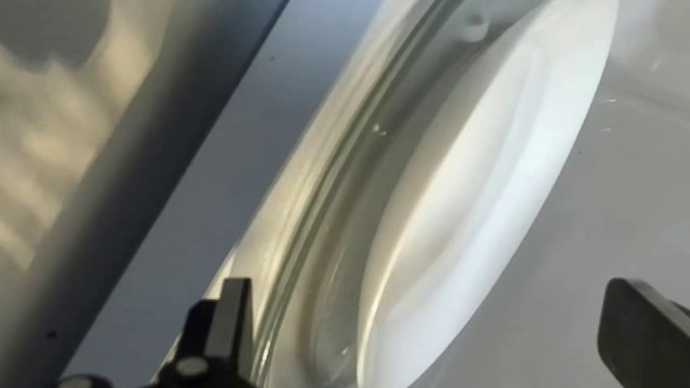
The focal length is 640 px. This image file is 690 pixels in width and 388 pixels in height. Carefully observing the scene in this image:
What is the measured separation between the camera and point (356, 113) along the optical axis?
0.601 ft

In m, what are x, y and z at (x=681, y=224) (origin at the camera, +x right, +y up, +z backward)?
(0.195, -0.018, -0.390)

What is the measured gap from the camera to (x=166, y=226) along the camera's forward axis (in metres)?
0.177

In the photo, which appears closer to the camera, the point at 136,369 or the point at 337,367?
the point at 136,369

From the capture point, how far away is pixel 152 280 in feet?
0.572

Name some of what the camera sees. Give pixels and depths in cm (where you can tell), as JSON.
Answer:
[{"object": "white dish", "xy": [503, 193], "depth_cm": 32.2}, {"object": "glass turntable", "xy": [382, 129]}]

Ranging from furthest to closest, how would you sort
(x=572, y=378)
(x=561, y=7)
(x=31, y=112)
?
(x=572, y=378), (x=561, y=7), (x=31, y=112)

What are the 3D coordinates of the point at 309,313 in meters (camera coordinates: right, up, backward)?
(-0.012, -0.040, -0.211)

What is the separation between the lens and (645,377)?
0.470 ft

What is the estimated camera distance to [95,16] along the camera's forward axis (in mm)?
150

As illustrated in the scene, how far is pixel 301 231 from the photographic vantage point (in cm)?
18.7

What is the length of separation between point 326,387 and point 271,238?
0.098m

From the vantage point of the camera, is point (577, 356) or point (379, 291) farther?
point (577, 356)

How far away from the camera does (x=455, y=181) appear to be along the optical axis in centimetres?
28.6

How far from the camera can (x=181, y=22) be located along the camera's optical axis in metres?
0.173

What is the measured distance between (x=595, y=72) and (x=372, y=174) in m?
0.151

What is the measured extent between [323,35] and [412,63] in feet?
0.095

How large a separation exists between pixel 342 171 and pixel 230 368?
0.088m
